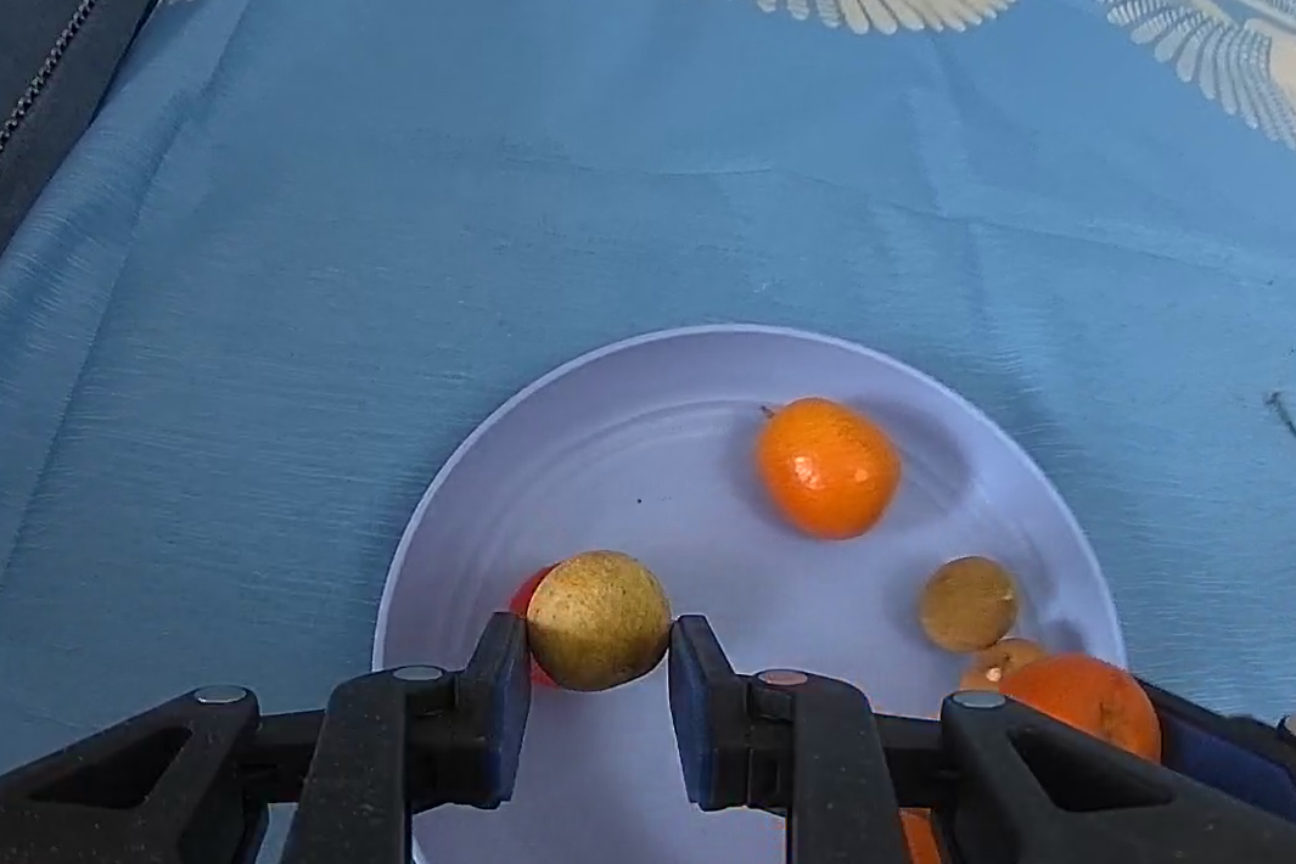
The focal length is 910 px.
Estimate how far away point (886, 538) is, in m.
0.242
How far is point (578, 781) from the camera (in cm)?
20.4
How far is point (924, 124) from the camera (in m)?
0.335
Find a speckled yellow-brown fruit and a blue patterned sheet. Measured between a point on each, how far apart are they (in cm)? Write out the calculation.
Speckled yellow-brown fruit: at (599, 611), depth ≈ 13.4 cm
Blue patterned sheet: at (497, 78), depth ≈ 31.9 cm
Offset across the image ≈ 16.0 cm
Depth offset = 31.9 - 13.4 = 18.5 cm
Total distance = √(offset across the image² + depth offset²) = √(16.0² + 18.5²) = 24.5 cm
